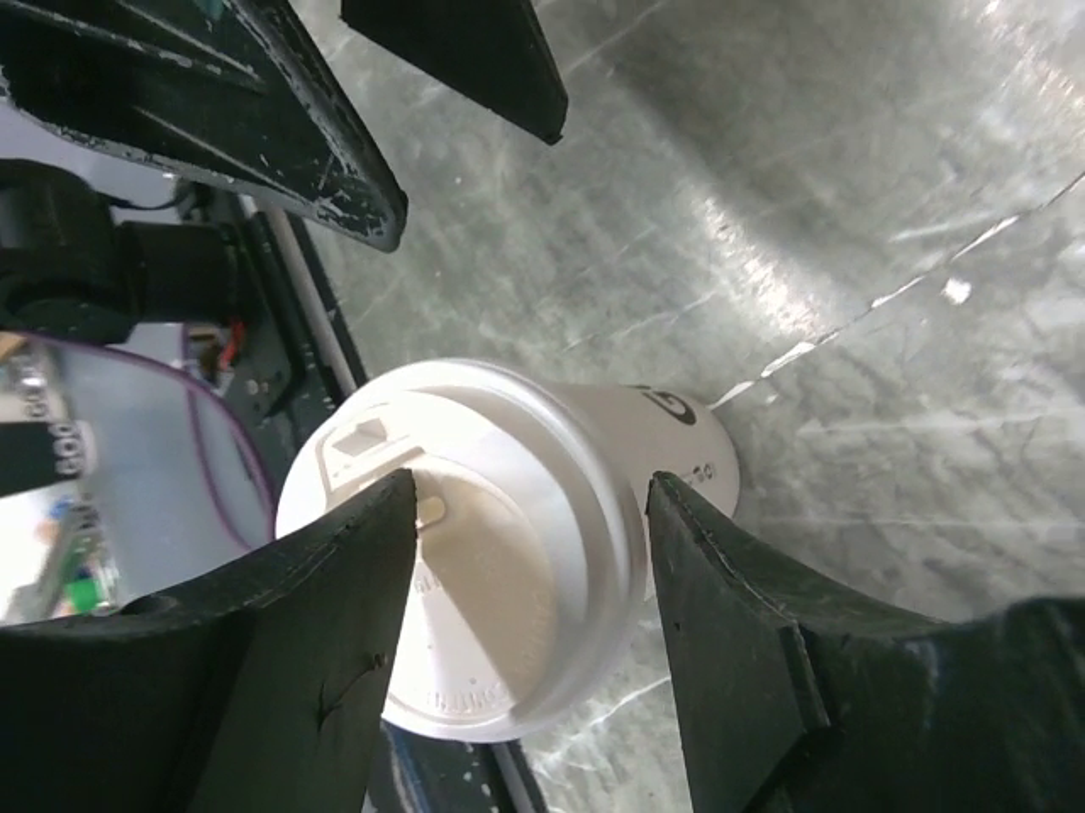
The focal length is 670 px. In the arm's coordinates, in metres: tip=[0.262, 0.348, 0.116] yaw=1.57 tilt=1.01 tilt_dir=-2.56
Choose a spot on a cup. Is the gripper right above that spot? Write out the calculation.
Cup: pixel (533, 470)
Where the gripper would land: (531, 485)
Offset right in the picture ~ 0.010 m
Offset up in the picture ~ 0.006 m
Picture right, in the arm's axes = (cos(yaw), sin(yaw)) = (cos(1.57), sin(1.57)) = (0.001, 1.000)
Picture up, in the arm's axes = (-sin(yaw), cos(yaw)) = (-1.000, 0.001)
Move = offset right * picture right + offset up * picture up = 0.010 * (0.001, 1.000) + 0.006 * (-1.000, 0.001) = (-0.006, 0.010) m
Goal = tip + move = (0.262, 0.348) + (-0.006, 0.010) = (0.256, 0.358) m
Length of the move = sqrt((-0.006)**2 + 0.010**2) = 0.012 m
Lined up (within 0.02 m)? 0.012 < 0.02, so yes
